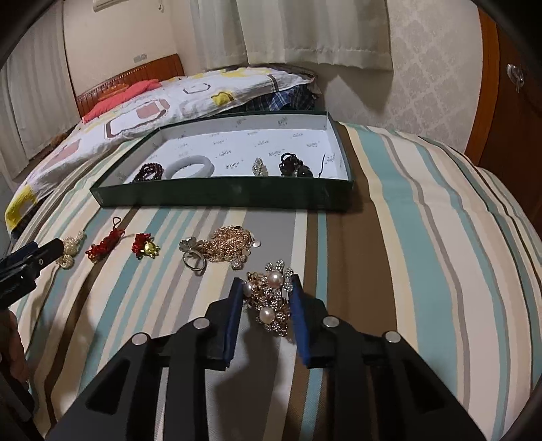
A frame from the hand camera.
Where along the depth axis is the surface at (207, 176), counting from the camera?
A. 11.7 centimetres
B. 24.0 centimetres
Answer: B
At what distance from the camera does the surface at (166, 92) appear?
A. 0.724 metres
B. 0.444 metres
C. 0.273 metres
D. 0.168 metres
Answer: A
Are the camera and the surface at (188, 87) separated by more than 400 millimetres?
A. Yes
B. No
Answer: A
